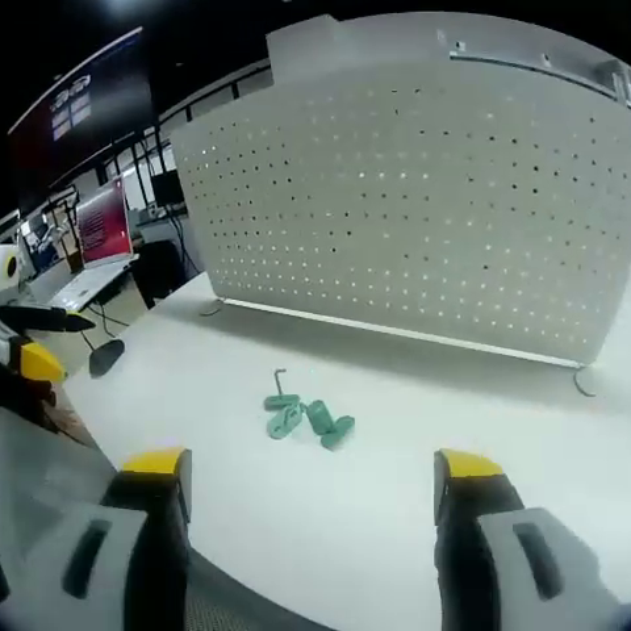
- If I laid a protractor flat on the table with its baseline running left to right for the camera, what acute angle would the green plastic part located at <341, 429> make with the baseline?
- 41°
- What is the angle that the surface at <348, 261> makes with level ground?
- 90°
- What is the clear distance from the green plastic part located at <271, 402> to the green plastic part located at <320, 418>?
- 0.02 metres
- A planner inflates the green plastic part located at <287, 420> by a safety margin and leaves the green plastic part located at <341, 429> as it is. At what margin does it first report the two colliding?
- 0.04 metres
